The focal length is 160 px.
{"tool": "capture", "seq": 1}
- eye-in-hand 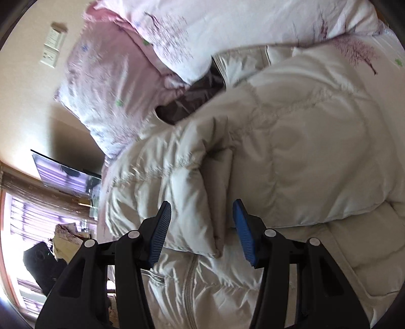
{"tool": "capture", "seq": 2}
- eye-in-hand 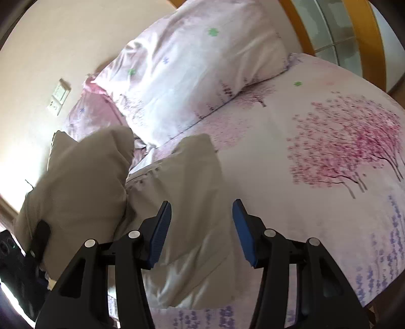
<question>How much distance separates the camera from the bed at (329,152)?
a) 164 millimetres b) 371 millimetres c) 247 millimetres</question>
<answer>a) 164 millimetres</answer>
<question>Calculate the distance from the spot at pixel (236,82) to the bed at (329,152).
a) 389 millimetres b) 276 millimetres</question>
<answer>b) 276 millimetres</answer>
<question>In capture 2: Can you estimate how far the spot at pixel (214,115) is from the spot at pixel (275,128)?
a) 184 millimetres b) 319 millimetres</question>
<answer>a) 184 millimetres</answer>
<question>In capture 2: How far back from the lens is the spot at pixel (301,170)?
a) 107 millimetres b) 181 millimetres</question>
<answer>b) 181 millimetres</answer>
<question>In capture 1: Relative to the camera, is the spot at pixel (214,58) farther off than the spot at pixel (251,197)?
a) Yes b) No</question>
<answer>a) Yes</answer>
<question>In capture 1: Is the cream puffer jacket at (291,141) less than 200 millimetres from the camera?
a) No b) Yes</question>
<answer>b) Yes</answer>
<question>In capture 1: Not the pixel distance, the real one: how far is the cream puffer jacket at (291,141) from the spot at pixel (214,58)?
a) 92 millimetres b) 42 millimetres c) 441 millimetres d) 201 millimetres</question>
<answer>d) 201 millimetres</answer>
